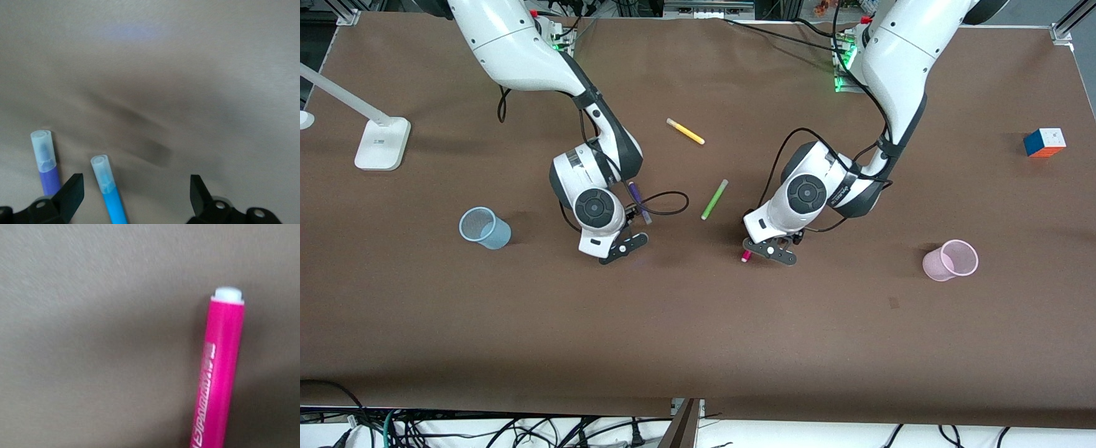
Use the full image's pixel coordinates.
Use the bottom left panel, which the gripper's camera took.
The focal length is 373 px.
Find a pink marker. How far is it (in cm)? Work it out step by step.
Pixel: (212, 428)
Edge pixels: (192, 422), (225, 427)
Apparent span = √((225 - 192)² + (427 - 422)²) = 33 px
Physical span ≈ 1.5 cm
Distance = focal length × physical span / apparent span = 373 × 1.5 / 33 = 17.0 cm
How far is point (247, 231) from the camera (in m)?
0.165
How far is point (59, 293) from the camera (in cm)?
16.2
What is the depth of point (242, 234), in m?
0.165
